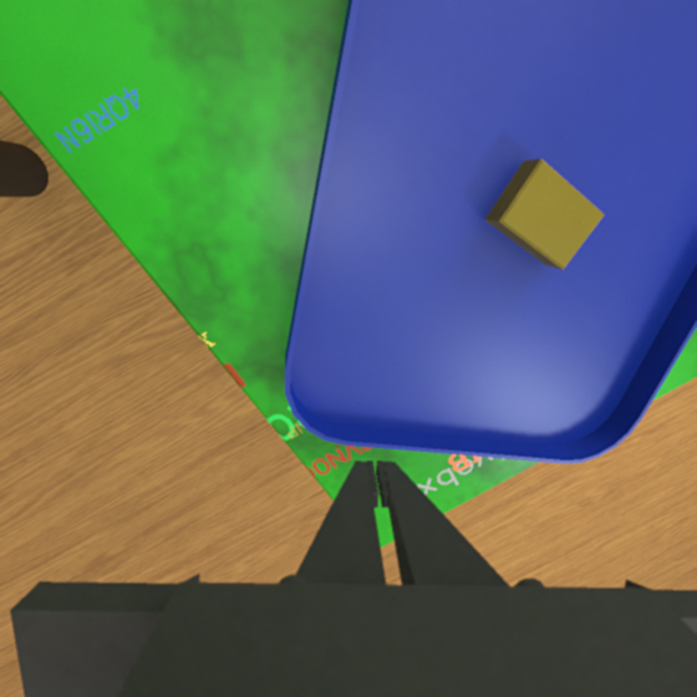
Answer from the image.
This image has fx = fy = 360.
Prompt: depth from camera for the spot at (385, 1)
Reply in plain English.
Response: It's 13.2 centimetres away.

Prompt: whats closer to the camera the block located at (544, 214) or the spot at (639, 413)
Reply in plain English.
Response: The block located at (544, 214) is in front.

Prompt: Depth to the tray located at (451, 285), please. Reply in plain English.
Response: Roughly 17.8 centimetres.

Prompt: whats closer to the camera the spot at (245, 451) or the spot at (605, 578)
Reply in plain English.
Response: It's the spot at (245, 451).

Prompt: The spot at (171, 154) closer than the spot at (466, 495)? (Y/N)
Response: Y

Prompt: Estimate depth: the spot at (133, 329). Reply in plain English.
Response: 80.4 centimetres from the camera.

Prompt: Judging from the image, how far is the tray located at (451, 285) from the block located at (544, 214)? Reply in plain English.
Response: It comes to 4.9 centimetres.

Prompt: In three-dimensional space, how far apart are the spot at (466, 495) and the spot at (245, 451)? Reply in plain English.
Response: The distance is about 83.5 centimetres.

